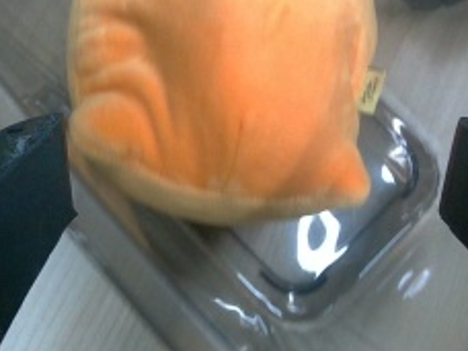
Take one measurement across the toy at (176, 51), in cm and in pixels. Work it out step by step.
Actual size: about 11.5 cm
Edges: (68, 51), (374, 51)
Size in pixels = 374 - 68 = 306 px
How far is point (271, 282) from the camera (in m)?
0.22
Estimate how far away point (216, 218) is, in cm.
15.7
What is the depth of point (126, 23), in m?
0.15
